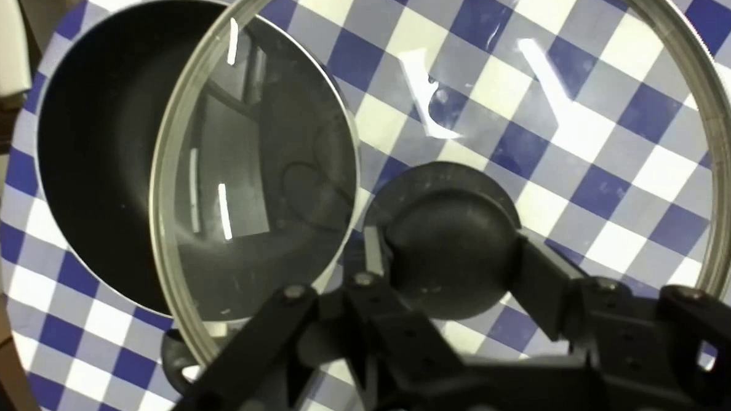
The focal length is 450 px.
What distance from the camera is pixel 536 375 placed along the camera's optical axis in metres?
0.093

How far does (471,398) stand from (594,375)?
2.9cm

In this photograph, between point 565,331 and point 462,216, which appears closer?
point 565,331

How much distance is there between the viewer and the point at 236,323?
21.8cm

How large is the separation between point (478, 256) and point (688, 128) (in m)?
0.367

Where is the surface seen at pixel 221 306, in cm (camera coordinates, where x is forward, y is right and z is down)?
(21.9, -7.0, 4.9)

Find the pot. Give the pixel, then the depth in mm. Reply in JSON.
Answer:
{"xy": [103, 162], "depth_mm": 401}

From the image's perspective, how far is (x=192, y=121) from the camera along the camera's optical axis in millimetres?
200

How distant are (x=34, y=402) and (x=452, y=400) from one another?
2.765ft

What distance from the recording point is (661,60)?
0.395m

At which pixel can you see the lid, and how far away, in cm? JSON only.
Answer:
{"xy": [583, 168], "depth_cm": 42.0}

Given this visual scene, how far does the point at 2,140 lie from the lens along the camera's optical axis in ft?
2.443

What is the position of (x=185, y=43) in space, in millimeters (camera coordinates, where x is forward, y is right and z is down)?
(371, -148, -133)

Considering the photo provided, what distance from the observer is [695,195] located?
0.421m

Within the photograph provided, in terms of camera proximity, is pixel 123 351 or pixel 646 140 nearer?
pixel 646 140

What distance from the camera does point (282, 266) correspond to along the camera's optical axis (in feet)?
0.726

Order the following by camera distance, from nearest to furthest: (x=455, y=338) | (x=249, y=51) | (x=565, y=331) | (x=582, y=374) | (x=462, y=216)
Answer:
1. (x=582, y=374)
2. (x=565, y=331)
3. (x=462, y=216)
4. (x=249, y=51)
5. (x=455, y=338)

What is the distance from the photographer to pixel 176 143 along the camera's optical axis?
7.89 inches

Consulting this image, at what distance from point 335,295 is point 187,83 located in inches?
4.87
